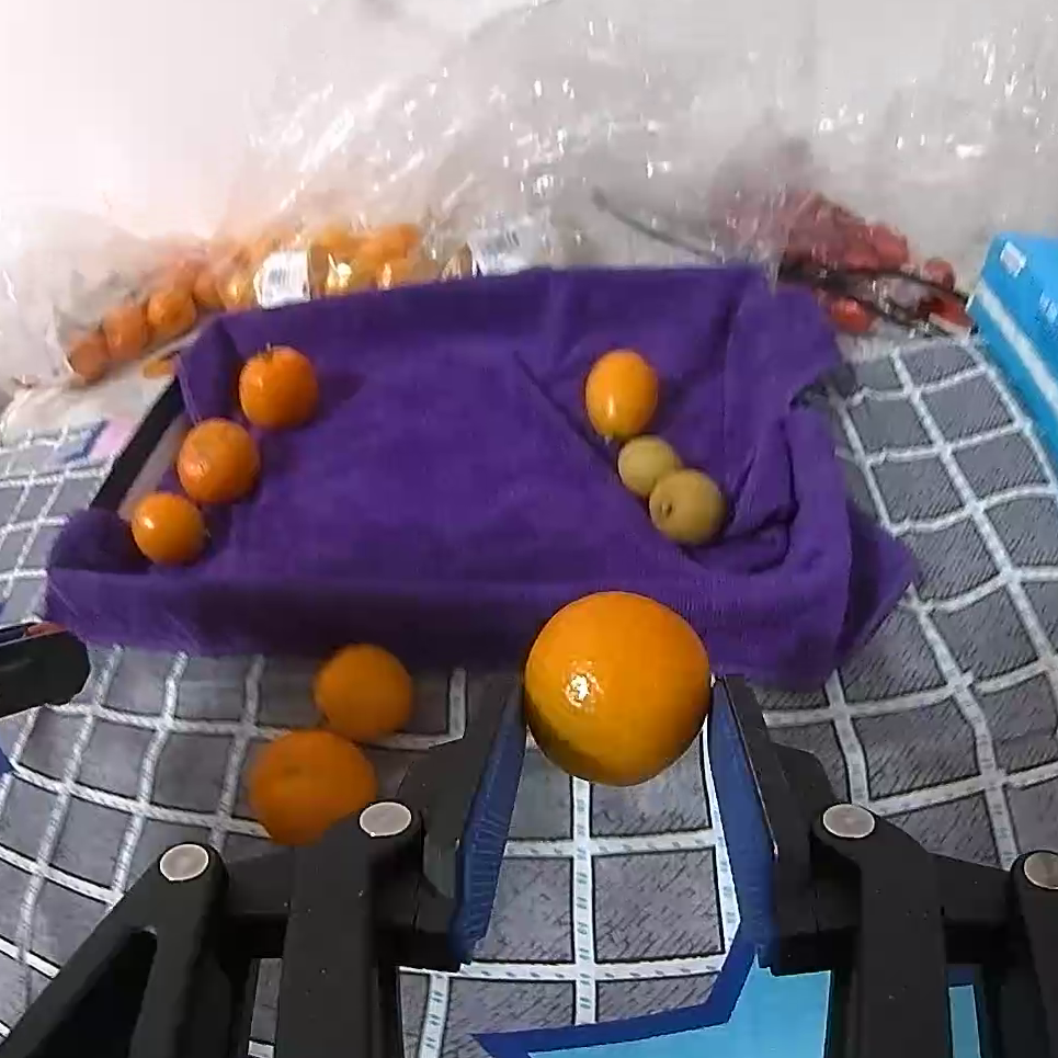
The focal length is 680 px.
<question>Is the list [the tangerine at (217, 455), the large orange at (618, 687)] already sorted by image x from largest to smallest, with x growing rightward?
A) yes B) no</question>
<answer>B</answer>
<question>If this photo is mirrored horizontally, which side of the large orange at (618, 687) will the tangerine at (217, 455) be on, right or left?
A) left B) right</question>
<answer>B</answer>
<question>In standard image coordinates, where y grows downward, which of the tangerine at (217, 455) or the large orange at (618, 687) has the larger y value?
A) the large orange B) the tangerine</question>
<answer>A</answer>
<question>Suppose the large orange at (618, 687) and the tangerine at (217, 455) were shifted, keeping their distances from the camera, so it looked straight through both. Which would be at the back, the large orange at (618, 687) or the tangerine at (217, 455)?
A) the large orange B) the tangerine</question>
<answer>B</answer>
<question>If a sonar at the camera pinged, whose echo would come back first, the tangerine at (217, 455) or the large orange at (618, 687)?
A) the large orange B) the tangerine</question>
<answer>A</answer>
